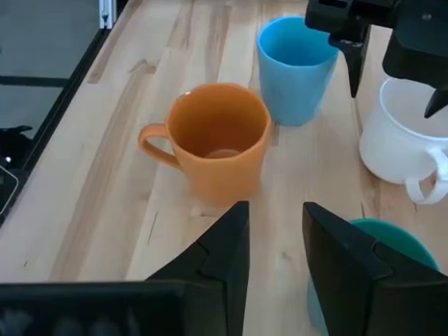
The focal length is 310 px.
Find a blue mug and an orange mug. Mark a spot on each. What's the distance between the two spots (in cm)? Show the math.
Blue mug: at (297, 56), depth: about 36.6 cm
Orange mug: at (215, 128), depth: about 30.9 cm
Difference in the image plane: about 12.7 cm
Depth difference = 36.6 - 30.9 = 5.7 cm
Total distance = sqrt(difference in the image plane^2 + depth difference^2) = sqrt(12.7^2 + 5.7^2) = 13.9 cm
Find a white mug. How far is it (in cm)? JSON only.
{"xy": [408, 142], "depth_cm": 25.8}
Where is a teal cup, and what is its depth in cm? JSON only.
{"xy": [391, 235], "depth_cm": 20.4}
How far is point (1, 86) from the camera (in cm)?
154.9
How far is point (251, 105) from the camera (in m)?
0.277
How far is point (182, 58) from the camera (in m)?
0.452
